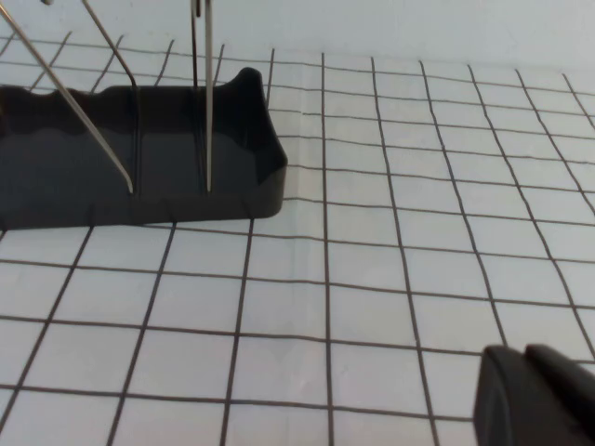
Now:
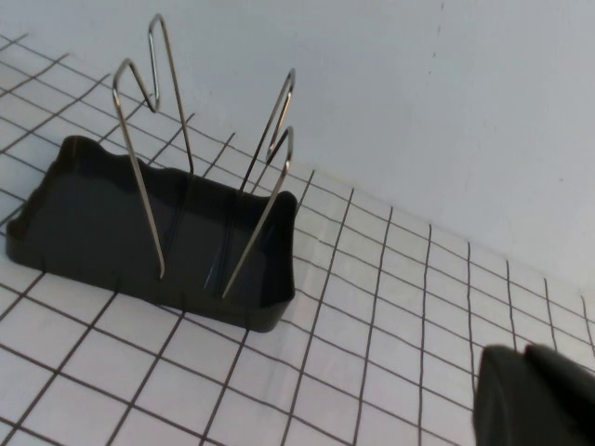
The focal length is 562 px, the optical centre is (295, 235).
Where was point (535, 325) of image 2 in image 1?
[569, 119]
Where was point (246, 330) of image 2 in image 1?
[250, 220]
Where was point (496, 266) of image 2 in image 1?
[506, 77]
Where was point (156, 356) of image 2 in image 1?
[157, 273]
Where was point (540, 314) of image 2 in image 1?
[571, 108]
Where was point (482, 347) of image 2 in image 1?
[518, 157]
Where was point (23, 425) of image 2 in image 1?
[25, 384]
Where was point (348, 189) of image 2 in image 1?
[317, 54]
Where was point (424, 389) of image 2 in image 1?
[468, 216]
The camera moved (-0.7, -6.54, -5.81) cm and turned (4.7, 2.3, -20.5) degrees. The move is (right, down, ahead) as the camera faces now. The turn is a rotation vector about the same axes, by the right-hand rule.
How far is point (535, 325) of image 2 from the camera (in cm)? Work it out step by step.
Same point in image 1: (569, 119)
Lens distortion: small
Corrected for the turn = (569, 119) rotated by (-4.7, -2.3, 20.5) degrees = (555, 263)
Disparity in y = 263 - 325 = -62 px
Pixels from centre = 263 - 235 = 28 px
Depth = (focal length * move down - pixels from centre * move ahead) / disparity = (562 * (-6.54) - 28 * (-5.81)) / (-62) = (-3675.48 - (-162.68)) / (-62) = -3512.8 / (-62) = 56.7 cm
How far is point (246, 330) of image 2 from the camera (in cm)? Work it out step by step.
Same point in image 1: (250, 220)
Lens distortion: small
Corrected for the turn = (250, 220) rotated by (-4.7, -2.3, 20.5) degrees = (228, 246)
Disparity in y = 246 - 330 = -84 px
Pixels from centre = 246 - 235 = 11 px
Depth = (focal length * move down - pixels from centre * move ahead) / disparity = (562 * (-6.54) - 11 * (-5.81)) / (-84) = (-3675.48 - (-63.91)) / (-84) = -3611.57 / (-84) = 43.0 cm
